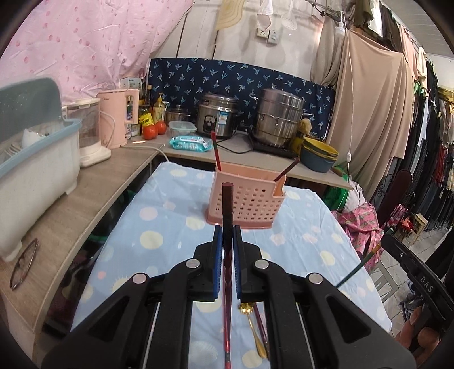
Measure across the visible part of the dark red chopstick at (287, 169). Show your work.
Real size ≈ 7.6 cm
Opposite edges: (275, 181), (299, 158)
Size in pixels = √((299 − 275)² + (181 − 158)²) = 33 px
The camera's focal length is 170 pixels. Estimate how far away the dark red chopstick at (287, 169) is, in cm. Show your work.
Depth = focal length × real size ÷ size in pixels = 170 × 7.6 ÷ 33 = 39.2 cm
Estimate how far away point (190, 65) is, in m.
1.028
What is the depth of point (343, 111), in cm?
102.5
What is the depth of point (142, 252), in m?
0.310
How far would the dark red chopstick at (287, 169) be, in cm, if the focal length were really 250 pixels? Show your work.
Depth = focal length × real size ÷ size in pixels = 250 × 7.6 ÷ 33 = 57.6 cm
